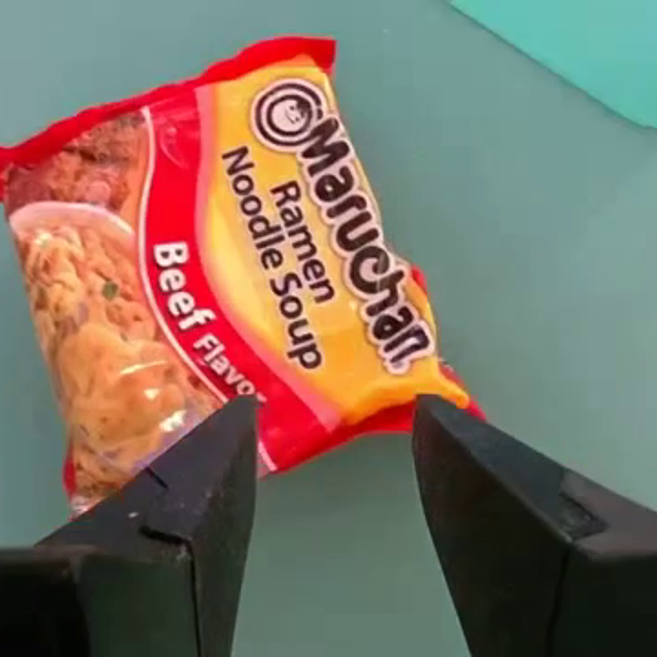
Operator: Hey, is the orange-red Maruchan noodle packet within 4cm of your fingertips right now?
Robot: no
